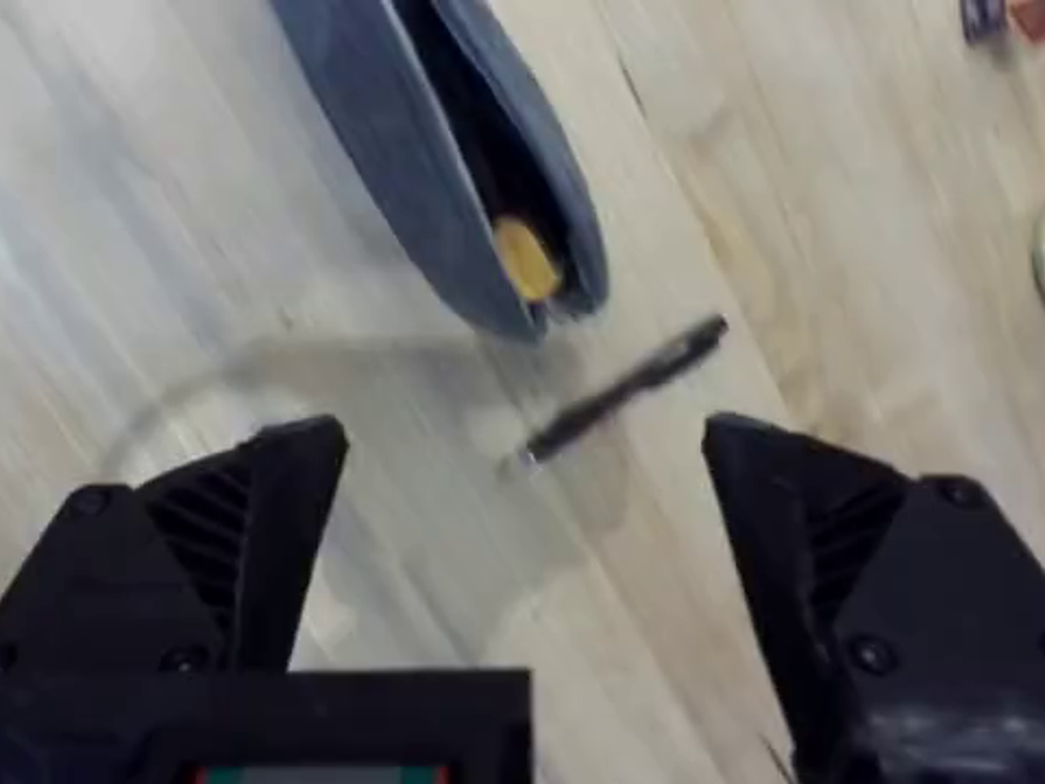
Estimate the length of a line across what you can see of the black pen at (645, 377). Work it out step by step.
Physical size ≈ 13.2 cm
Endpoints: (519, 458), (726, 325)
Apparent size = √((726 - 519)² + (458 - 325)²) = 246 px
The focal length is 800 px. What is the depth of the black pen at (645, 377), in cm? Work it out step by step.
Depth = focal length · physical size / apparent size = 800 · 13.2 / 246 = 42.9 cm
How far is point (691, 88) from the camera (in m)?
0.418
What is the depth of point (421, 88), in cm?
29.5
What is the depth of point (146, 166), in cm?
36.1
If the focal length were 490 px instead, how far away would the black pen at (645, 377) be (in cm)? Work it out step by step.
Depth = focal length · physical size / apparent size = 490 · 13.2 / 246 = 26.3 cm
